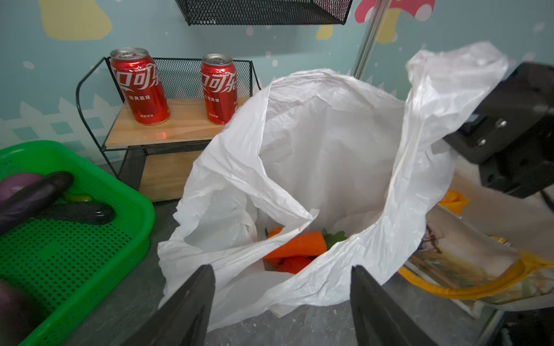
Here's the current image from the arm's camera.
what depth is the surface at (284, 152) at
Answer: 27.6 cm
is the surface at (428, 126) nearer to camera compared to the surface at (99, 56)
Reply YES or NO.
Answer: YES
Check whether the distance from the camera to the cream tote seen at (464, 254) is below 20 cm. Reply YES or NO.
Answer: NO
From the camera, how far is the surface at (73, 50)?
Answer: 39.5 cm
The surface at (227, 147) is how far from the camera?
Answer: 16.2 cm
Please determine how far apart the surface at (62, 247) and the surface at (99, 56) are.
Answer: 37.0 cm
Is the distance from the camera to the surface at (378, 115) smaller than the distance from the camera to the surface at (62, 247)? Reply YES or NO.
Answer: YES
